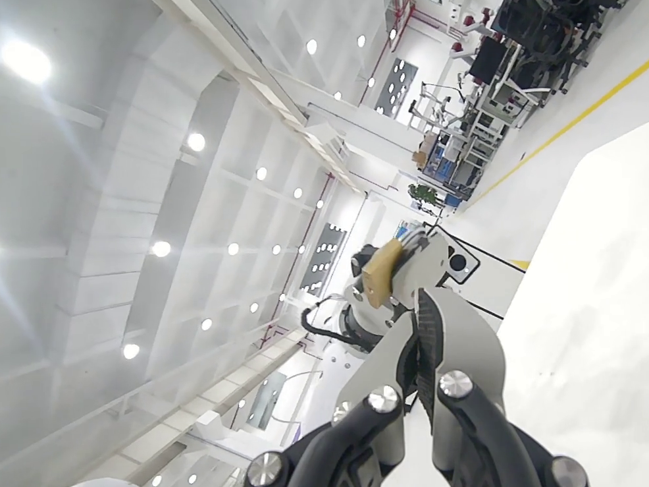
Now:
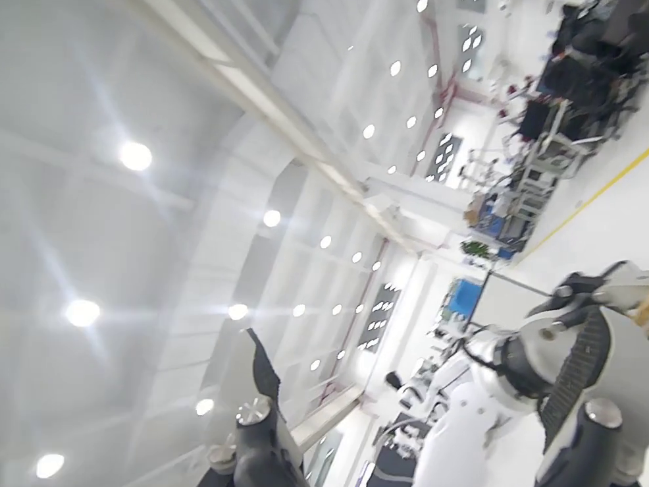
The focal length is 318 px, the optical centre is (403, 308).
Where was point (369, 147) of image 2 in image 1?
[313, 65]
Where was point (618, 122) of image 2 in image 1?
[568, 74]
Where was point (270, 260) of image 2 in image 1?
[196, 192]
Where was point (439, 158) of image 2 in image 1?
[391, 87]
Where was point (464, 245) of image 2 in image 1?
[412, 188]
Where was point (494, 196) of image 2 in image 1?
[445, 138]
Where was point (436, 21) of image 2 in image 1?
out of view
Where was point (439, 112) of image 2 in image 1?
[393, 33]
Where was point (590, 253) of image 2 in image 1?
[524, 208]
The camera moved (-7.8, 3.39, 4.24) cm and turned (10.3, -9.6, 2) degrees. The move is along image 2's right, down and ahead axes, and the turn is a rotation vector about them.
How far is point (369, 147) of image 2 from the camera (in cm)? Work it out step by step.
Same point in image 1: (313, 65)
Lens distortion: too large to triangulate
Depth ≈ 486.2 cm
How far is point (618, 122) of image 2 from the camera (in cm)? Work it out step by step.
Same point in image 1: (568, 74)
Lens distortion: too large to triangulate
Depth ≈ 365.1 cm
